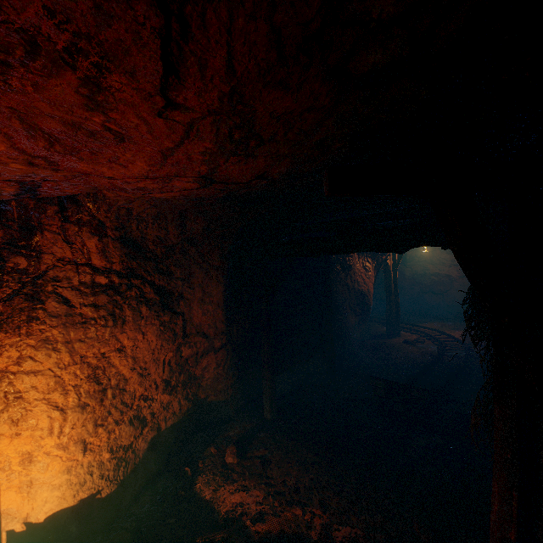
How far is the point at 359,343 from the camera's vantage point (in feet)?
36.7

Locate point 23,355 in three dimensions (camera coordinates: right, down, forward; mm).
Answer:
(-3156, 1074, 3453)

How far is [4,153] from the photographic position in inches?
75.0

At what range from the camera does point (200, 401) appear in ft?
19.4

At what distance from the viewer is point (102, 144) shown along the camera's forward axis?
188 cm

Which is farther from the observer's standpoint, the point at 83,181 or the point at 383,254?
the point at 383,254

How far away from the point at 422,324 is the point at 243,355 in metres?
10.8

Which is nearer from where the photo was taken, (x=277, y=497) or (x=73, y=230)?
(x=73, y=230)

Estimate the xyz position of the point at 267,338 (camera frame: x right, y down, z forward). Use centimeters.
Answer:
(-9, 154, 620)

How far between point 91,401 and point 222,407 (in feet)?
9.69

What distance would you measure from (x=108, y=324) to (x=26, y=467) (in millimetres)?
1975

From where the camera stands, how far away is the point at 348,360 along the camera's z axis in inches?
357

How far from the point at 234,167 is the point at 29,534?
17.0 feet

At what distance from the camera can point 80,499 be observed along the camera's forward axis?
365 centimetres

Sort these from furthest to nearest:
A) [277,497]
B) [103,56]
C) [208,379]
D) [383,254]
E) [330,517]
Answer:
[383,254] → [208,379] → [277,497] → [330,517] → [103,56]

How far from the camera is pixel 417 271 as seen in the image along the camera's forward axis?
15.7 meters

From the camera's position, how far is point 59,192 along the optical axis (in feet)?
10.6

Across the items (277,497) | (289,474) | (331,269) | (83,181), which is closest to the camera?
(83,181)

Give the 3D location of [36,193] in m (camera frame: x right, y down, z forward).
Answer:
(-2.76, -0.91, 3.19)

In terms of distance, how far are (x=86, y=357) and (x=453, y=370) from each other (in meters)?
9.24

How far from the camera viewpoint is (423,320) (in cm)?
1469

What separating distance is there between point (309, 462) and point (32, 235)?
5513mm

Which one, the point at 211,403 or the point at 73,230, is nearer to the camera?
the point at 73,230
